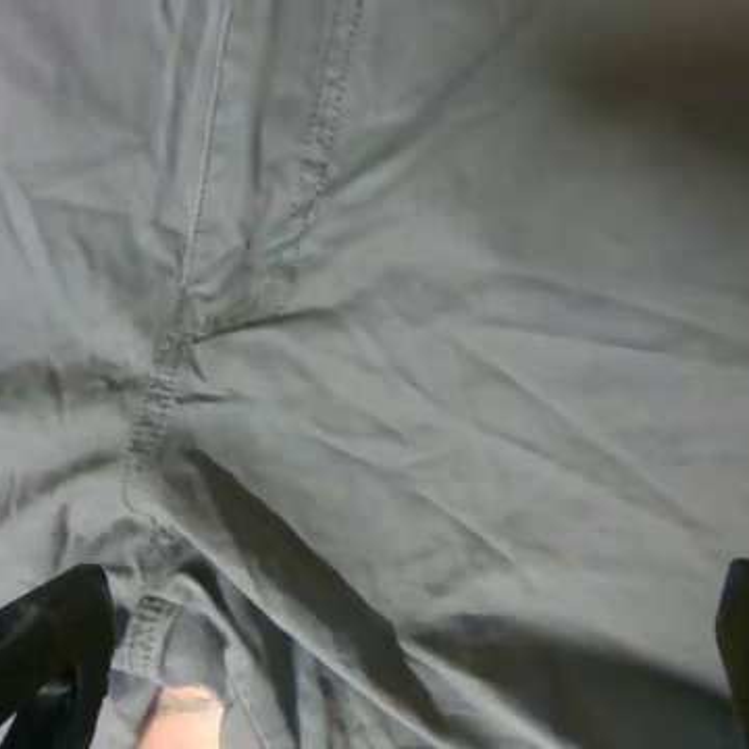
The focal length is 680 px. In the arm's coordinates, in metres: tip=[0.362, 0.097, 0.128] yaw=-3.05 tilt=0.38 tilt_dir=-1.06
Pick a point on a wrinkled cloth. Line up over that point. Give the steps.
Wrinkled cloth: pixel (541, 356)
Where the gripper would land: (477, 441)
Gap right in the image ≈ 0.021 m
Gap up in the image ≈ 0.030 m
Image right, in the arm's axes = (cos(yaw), sin(yaw)) = (cos(-3.05), sin(-3.05)) = (-0.996, -0.091)
Image up, in the arm's axes = (-sin(yaw), cos(yaw)) = (0.091, -0.996)
Move = gap right · image right + gap up · image up = 0.021 · (-0.996, -0.091) + 0.030 · (0.091, -0.996) = (-0.018, -0.032) m
Target = tip + move = (0.362, 0.097) + (-0.018, -0.032) = (0.344, 0.065) m
Length of the move = √((-0.018)² + (-0.032)²) = 0.037 m
Already lined up (within 0.02 m)? 0.037 ≥ 0.02, so no
